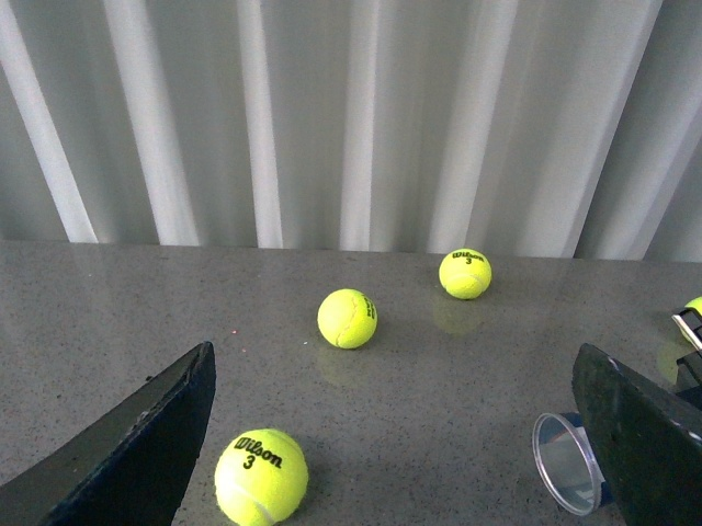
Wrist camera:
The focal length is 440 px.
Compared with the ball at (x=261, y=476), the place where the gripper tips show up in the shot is higher.
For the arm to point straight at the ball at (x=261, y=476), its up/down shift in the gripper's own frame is 209 mm down.
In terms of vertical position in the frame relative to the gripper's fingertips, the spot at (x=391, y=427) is further down.
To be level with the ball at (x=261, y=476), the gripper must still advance 115 mm.
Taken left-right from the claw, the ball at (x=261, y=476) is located 71 mm left.
